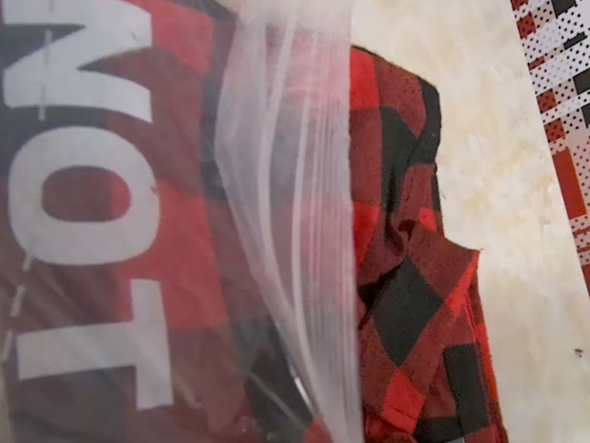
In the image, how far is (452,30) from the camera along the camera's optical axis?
1.213ft

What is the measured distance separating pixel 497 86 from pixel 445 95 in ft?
0.27

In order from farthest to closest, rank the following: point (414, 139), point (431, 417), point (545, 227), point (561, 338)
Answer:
point (545, 227)
point (561, 338)
point (414, 139)
point (431, 417)

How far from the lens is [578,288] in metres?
0.39

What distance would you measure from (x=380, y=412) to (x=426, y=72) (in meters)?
0.22

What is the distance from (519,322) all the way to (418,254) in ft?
0.48

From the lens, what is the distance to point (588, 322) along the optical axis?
15.20 inches

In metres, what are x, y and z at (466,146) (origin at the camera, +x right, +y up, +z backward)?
(0.122, 0.048, -0.338)

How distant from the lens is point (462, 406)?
22.1 centimetres

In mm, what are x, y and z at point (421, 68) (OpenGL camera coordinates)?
(86, 93, -327)

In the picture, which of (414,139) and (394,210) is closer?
(394,210)

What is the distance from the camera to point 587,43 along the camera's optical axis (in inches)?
18.71

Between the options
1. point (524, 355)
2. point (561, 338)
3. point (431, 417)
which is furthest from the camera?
point (561, 338)

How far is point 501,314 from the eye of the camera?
308mm

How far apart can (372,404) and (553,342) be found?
21.4 centimetres

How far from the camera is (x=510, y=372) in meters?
0.29

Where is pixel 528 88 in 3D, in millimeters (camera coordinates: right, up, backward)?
(212, 111, -430)

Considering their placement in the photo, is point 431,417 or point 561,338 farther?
point 561,338

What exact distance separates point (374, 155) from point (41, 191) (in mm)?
140

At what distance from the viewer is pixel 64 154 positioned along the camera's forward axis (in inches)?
5.75

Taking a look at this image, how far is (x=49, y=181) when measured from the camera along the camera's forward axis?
14.4 centimetres

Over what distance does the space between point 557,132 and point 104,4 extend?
471mm
